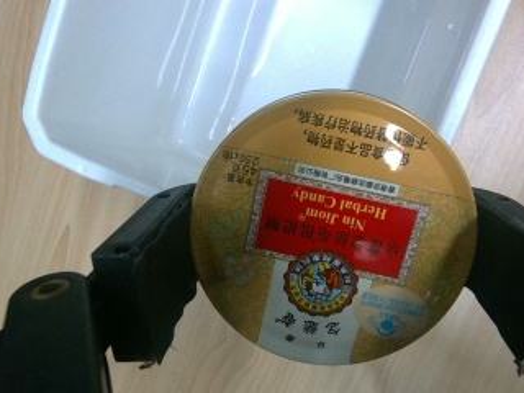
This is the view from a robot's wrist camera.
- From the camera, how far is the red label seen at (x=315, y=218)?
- 0.084 m
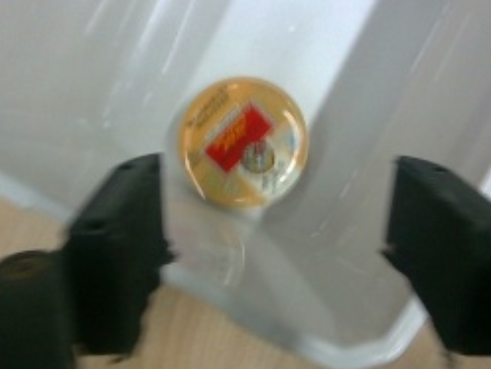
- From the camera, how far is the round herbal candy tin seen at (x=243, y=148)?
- 0.225 m
